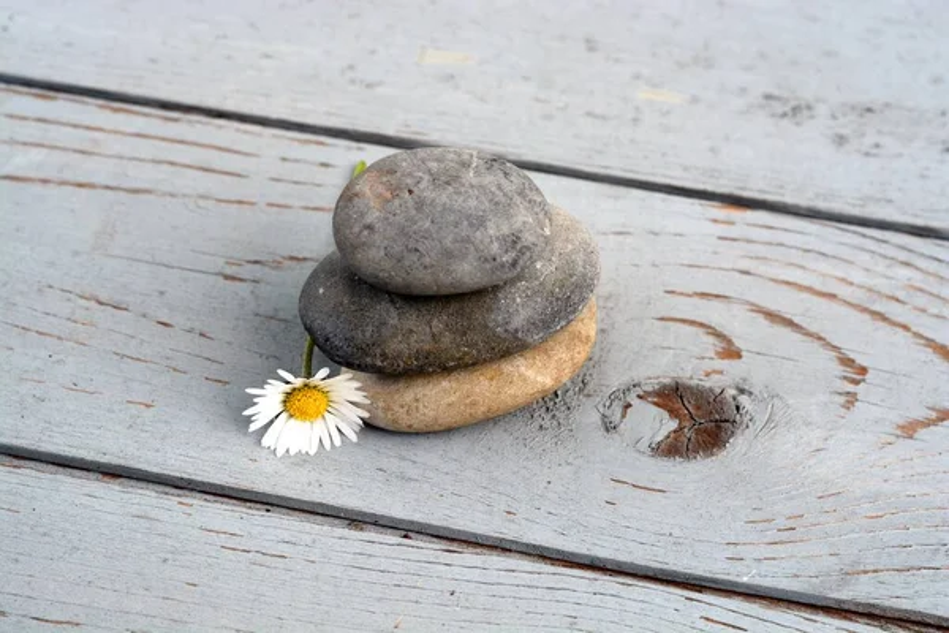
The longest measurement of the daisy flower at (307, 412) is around 22 millimetres.
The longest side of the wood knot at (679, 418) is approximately 27 millimetres.
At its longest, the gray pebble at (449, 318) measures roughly 50 millimetres.
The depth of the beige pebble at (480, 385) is 292 millimetres.
